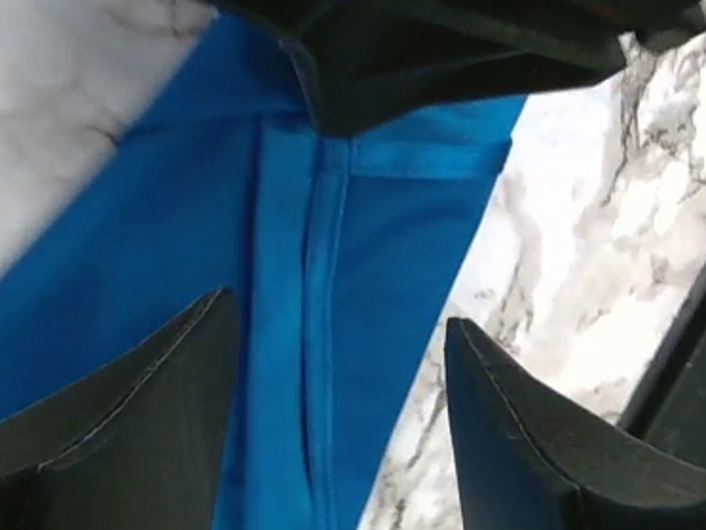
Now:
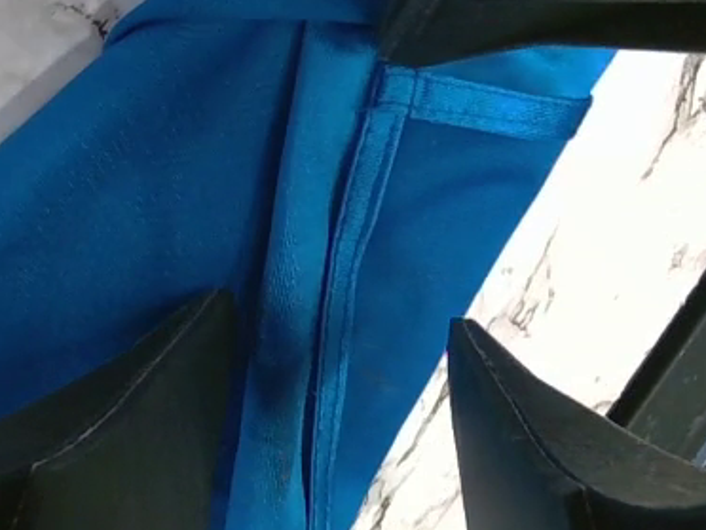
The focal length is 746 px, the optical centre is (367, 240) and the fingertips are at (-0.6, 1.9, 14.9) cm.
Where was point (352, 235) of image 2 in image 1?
[321, 268]
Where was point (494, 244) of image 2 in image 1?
[447, 269]
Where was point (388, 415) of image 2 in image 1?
[380, 417]
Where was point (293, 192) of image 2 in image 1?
[268, 240]
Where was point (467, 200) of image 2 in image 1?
[414, 235]
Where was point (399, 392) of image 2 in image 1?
[384, 395]
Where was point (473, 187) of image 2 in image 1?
[417, 223]
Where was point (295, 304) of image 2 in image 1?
[280, 327]
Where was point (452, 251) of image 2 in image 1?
[410, 278]
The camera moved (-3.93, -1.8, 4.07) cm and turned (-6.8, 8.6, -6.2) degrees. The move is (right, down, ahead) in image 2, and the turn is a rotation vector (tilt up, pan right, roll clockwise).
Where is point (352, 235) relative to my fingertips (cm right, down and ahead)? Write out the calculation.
In image 1: (321, 268)
Lens distortion: small
Without the rotation = (321, 268) rotated by (6.8, -8.6, 6.2) degrees = (208, 168)
Disparity in x = 208 − 352 = -144 px
Pixels from centre = 208 − 367 = -159 px
Depth = (focal length × move right − pixels from centre × move ahead) ÷ disparity = (746 × (-3.93) − (-159) × 4.07) ÷ (-144) = (-2931.78 − (-647.13)) ÷ (-144) = -2284.65 ÷ (-144) = 15.9 cm
Right of the camera = (x − centre x) × depth ÷ focal length = (352 − 367) × 15.9 ÷ 746 = -0.3 cm
Down from the camera = (y − centre y) × depth ÷ focal length = (235 − 240) × 15.9 ÷ 746 = -0.1 cm
Offset = (right, down, depth) − fingertips = (-0.3, -0.1, 15.9) − (-0.6, 1.9, 14.9) = (0.3, -2.0, 1.0) cm
Would closing now pinch that exact spot? no
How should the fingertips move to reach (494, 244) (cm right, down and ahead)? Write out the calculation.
In image 1: (447, 269)
Lens distortion: small
Without the rotation = (447, 269) rotated by (6.8, -8.6, 6.2) degrees = (336, 183)
Disparity in x = 336 − 494 = -158 px
Pixels from centre = 336 − 367 = -31 px
Depth = (focal length × move right − pixels from centre × move ahead) ÷ disparity = (746 × (-3.93) − (-31) × 4.07) ÷ (-158) = (-2931.78 − (-126.17)) ÷ (-158) = -2805.61 ÷ (-158) = 17.8 cm
Right of the camera = (x − centre x) × depth ÷ focal length = (494 − 367) × 17.8 ÷ 746 = 3.0 cm
Down from the camera = (y − centre y) × depth ÷ focal length = (244 − 240) × 17.8 ÷ 746 = 0.1 cm
Offset = (right, down, depth) − fingertips = (3.0, 0.1, 17.8) − (-0.6, 1.9, 14.9) = (3.6, -1.8, 2.9) cm
Would closing now pinch that exact spot? no
